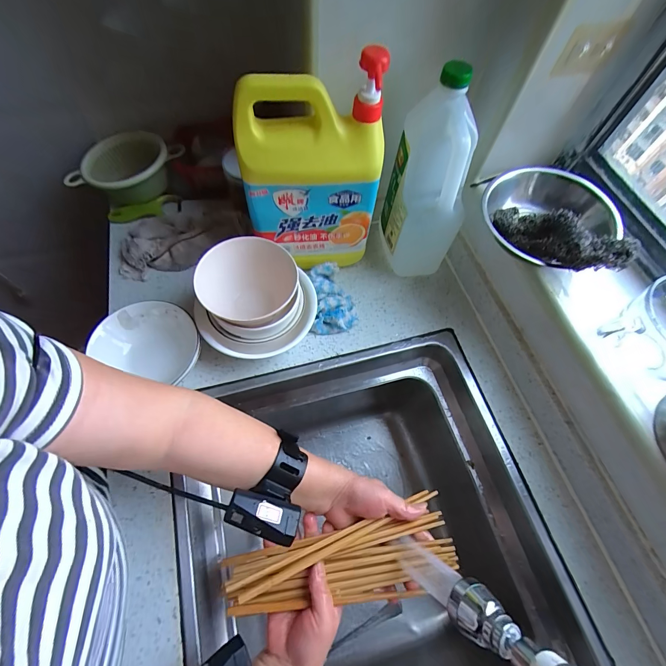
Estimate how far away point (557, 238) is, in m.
0.378
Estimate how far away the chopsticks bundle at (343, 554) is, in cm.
35.4
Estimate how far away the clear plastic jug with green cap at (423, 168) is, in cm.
48.1
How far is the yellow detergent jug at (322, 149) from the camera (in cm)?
43.3
